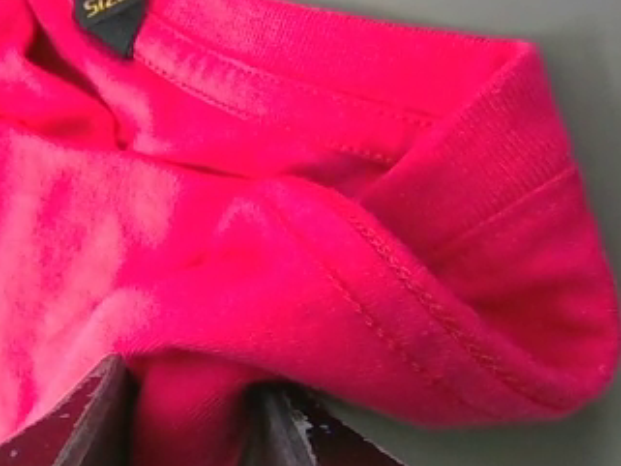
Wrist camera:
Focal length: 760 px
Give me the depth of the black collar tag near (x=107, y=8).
14.1 cm
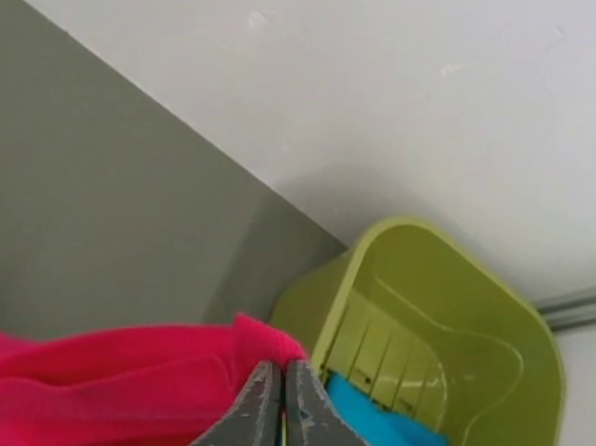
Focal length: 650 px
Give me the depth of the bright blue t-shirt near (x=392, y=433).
64.8 cm
